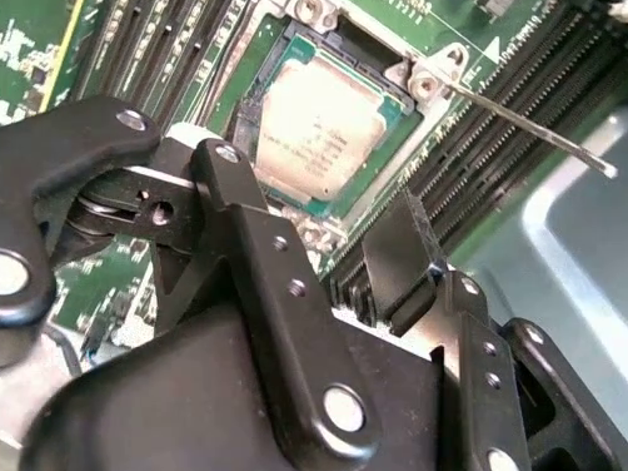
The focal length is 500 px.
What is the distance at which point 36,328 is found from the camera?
0.198 feet

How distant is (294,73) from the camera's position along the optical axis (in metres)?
0.17

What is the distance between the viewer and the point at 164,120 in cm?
17.5

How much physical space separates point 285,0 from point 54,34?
76 mm

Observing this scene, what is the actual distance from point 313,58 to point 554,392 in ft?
0.39

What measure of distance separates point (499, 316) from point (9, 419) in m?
0.17

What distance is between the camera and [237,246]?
0.09m

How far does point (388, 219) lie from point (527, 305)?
70 millimetres

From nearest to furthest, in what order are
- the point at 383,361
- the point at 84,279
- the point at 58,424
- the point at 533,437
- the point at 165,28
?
the point at 58,424 < the point at 383,361 < the point at 533,437 < the point at 165,28 < the point at 84,279

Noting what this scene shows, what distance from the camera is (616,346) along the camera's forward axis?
15.2 cm

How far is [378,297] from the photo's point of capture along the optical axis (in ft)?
0.46

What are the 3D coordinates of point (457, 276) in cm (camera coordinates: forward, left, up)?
(12.8, -3.6, -1.0)

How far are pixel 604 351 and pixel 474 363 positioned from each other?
0.281 ft

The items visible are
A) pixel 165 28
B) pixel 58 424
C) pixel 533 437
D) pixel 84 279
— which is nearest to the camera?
pixel 58 424

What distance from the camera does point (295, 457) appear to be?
61mm

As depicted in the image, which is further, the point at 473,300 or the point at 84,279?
the point at 84,279

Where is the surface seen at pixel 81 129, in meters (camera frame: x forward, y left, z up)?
(0.093, 0.044, 0.020)

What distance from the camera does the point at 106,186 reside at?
3.92 inches

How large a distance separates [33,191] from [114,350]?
18.2 centimetres

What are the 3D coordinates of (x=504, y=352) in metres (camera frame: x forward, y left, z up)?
(0.103, -0.039, -0.024)

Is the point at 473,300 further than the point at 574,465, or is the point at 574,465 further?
the point at 473,300

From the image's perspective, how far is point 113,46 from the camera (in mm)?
158

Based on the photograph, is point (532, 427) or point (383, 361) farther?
point (532, 427)
